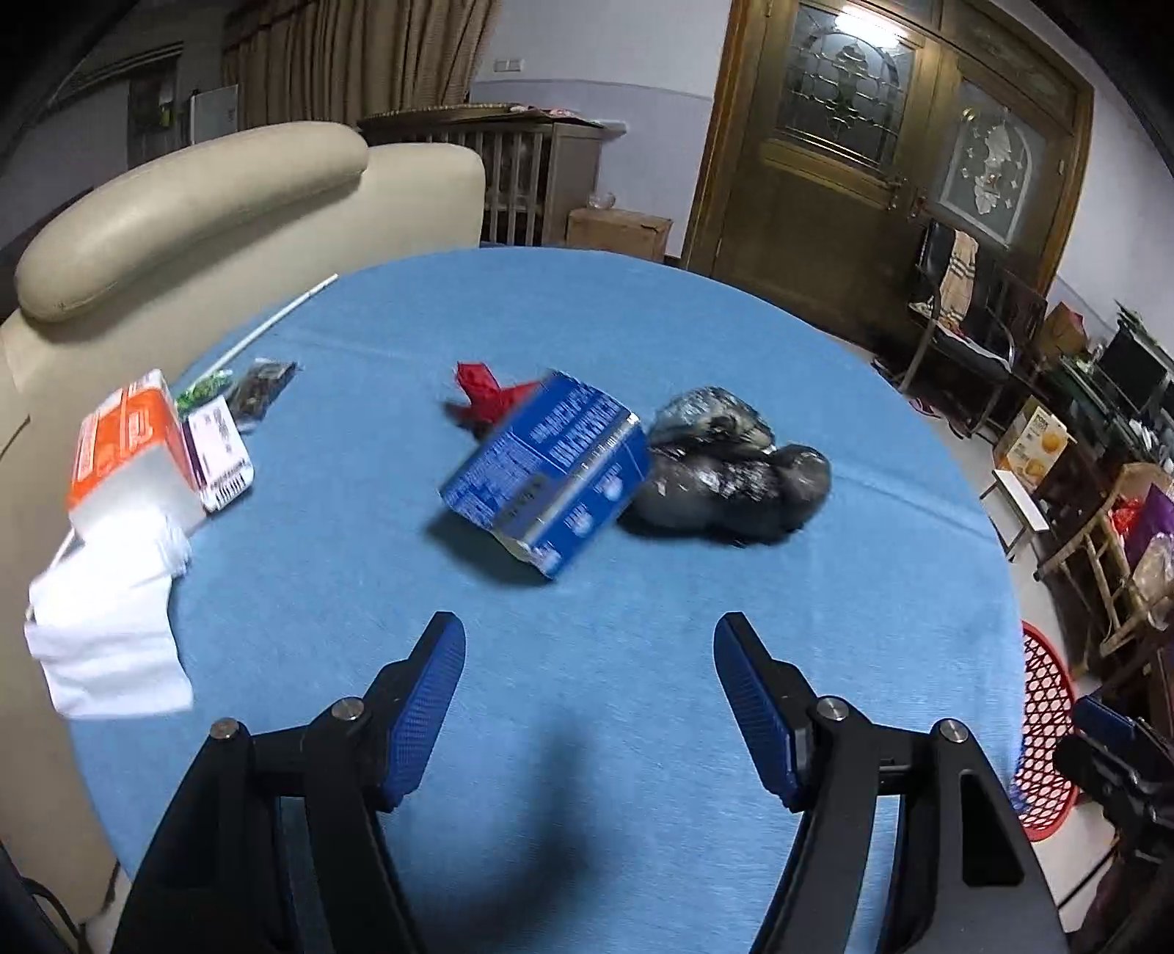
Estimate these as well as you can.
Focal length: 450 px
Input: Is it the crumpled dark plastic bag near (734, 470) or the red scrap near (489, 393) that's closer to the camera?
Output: the crumpled dark plastic bag
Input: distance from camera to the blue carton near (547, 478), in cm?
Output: 21.0 cm
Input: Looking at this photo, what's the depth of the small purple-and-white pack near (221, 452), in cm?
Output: 23.9 cm
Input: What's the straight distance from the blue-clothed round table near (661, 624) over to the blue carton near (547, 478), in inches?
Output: 3.7 in
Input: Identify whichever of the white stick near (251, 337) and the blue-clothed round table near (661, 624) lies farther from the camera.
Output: the white stick
